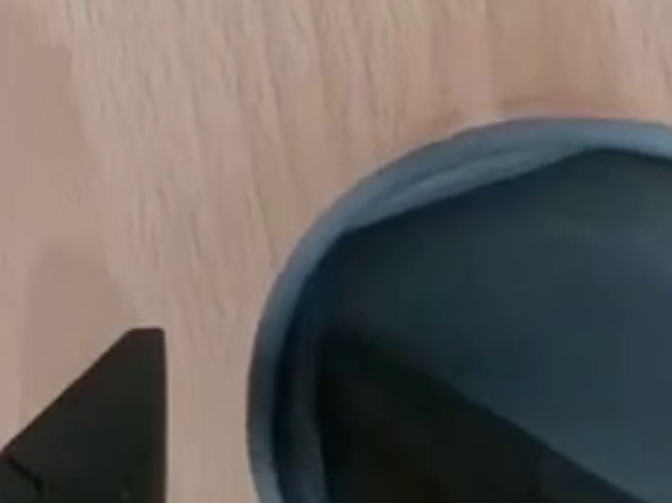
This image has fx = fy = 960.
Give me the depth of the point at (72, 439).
Approximately 0.071 m
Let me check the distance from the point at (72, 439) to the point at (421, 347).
Approximately 0.058 m
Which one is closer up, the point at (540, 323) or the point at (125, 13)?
The point at (540, 323)
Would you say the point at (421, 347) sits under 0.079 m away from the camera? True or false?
False
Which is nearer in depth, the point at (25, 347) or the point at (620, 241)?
The point at (620, 241)
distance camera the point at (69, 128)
Approximately 0.160 m
